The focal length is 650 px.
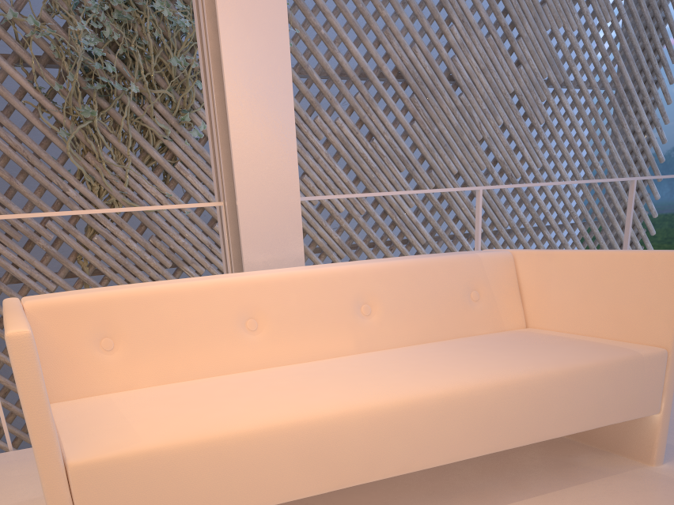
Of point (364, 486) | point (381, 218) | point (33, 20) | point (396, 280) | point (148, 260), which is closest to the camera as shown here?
point (364, 486)

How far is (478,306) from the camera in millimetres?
1338

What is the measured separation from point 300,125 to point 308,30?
5.38 ft

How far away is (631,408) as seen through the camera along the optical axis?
1050mm

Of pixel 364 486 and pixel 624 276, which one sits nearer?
pixel 364 486

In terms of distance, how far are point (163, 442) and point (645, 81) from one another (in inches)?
190

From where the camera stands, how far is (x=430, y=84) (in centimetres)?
383

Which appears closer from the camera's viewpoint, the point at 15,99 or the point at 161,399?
the point at 161,399

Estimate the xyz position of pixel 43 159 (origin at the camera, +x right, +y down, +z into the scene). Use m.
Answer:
(-1.15, -0.34, 2.81)

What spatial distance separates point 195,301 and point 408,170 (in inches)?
109

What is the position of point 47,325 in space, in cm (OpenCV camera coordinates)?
(-44, 10, 101)

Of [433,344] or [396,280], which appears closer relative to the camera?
[433,344]

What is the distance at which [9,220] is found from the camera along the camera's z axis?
8.93 feet

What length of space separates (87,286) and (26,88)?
73cm

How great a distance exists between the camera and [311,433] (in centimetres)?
80

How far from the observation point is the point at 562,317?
1.29 meters

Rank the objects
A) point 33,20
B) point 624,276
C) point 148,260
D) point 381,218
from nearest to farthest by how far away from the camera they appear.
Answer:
point 624,276 → point 33,20 → point 148,260 → point 381,218

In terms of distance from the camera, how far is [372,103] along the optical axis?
364 centimetres

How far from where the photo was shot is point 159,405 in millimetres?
867

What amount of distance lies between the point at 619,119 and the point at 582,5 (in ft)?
2.29

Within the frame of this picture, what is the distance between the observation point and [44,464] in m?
0.66

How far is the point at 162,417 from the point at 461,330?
68 centimetres

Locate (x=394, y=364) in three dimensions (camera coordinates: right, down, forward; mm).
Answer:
(91, 167, 1027)
